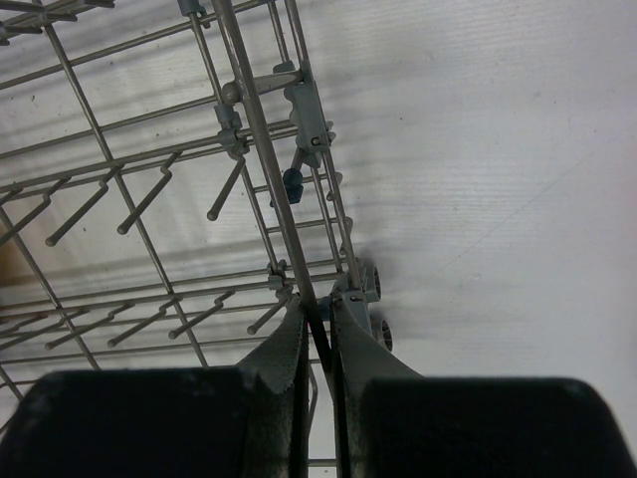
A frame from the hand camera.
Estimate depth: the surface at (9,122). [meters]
0.280 meters
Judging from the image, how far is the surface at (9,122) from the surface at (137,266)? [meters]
0.136 meters
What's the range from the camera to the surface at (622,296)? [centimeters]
26.7 centimeters
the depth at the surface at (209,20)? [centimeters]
21.7 centimeters
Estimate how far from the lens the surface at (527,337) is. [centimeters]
29.4 centimeters
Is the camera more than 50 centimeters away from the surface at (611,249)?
no
